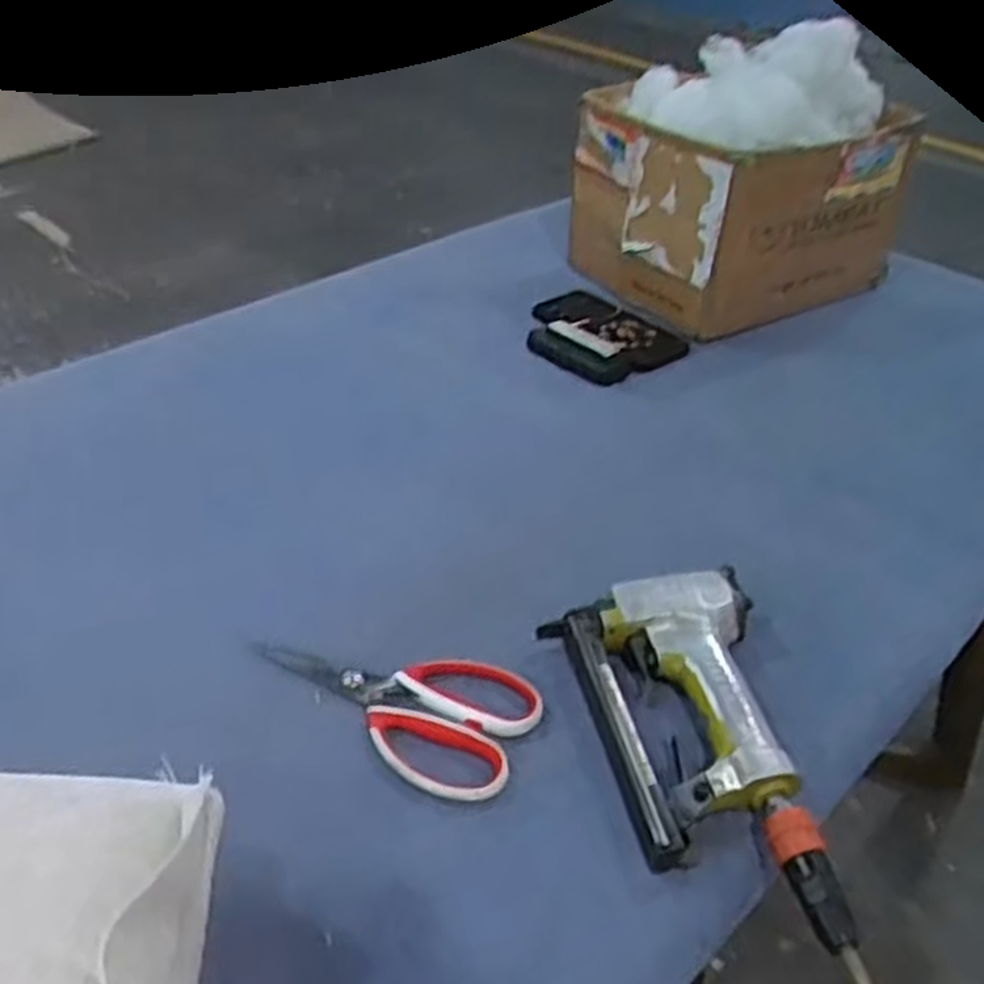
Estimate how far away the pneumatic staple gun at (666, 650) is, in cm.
61.9
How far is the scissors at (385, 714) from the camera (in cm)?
61.9
